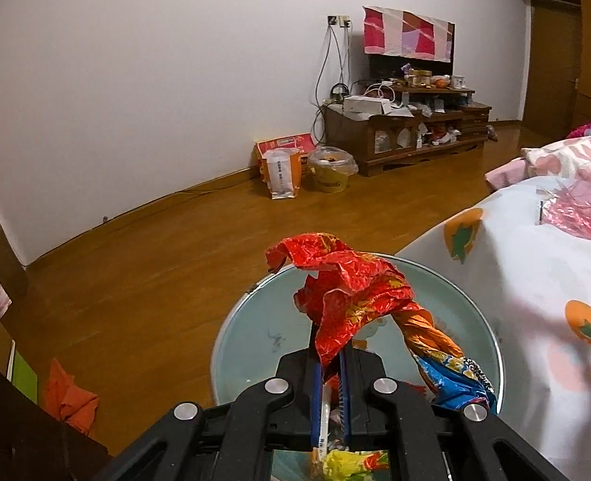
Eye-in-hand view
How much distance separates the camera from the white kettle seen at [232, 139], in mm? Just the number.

Not in frame.

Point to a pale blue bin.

[253, 325]

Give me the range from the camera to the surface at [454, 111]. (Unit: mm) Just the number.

1883

